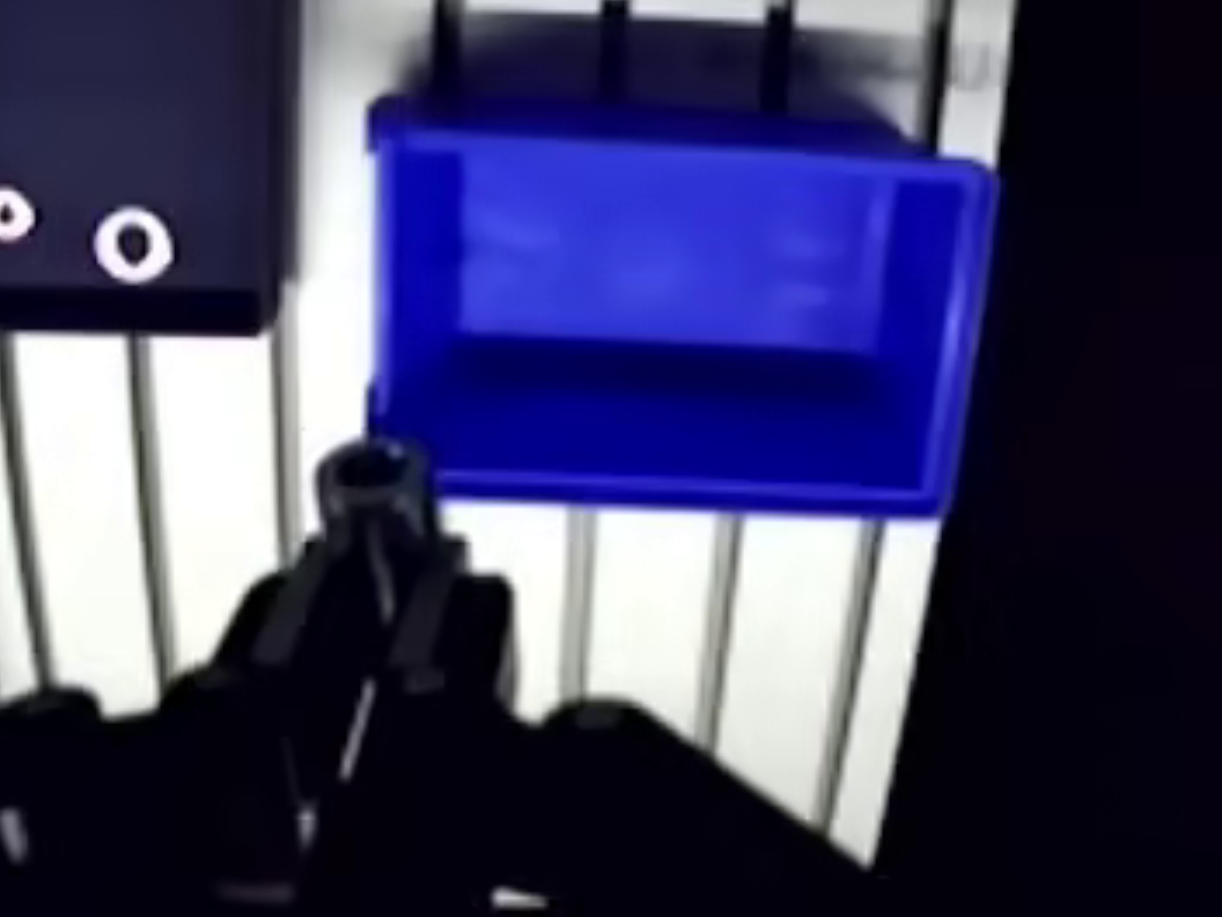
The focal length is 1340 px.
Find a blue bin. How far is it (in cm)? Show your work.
Pixel: (682, 283)
Opposite edges: (379, 295), (975, 321)
Apparent span = sqrt((975 - 379)^2 + (321 - 295)^2) = 597 px
Physical span ≈ 17.0 cm
Depth = focal length * physical span / apparent span = 1340 * 17.0 / 597 = 38.2 cm
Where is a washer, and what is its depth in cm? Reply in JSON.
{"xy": [133, 220], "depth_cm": 39.2}
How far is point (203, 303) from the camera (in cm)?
39.8
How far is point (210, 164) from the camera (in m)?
0.39
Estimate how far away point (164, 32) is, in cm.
37.3
